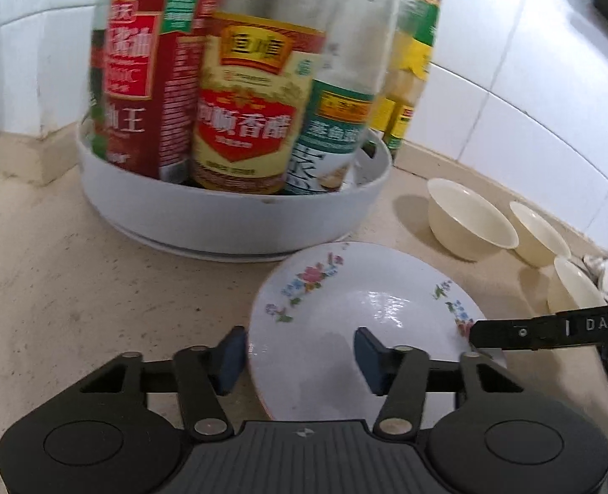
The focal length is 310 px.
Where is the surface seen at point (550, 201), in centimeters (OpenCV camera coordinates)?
(43.2, -8.4, 41.8)

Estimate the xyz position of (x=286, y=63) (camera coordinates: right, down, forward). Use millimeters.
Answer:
(-8, -89, 133)

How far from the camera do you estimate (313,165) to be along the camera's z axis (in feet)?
0.697

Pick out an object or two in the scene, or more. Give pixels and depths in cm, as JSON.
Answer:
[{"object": "white round tray", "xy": [230, 217], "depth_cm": 17.5}]

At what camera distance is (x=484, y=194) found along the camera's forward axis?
1.408 ft

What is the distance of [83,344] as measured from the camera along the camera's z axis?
13.3 centimetres

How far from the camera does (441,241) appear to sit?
29.3 centimetres

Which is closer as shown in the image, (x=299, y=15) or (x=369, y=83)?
(x=299, y=15)

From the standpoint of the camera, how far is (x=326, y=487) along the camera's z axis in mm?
42

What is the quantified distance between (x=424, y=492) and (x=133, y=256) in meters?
0.207

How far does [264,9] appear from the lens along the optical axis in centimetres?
11.6

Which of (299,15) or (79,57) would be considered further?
(79,57)

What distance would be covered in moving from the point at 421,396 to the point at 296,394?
8.1 centimetres

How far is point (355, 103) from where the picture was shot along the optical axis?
0.186m

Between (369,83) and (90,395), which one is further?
(369,83)

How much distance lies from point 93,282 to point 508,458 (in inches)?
8.45

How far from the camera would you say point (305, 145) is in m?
0.204
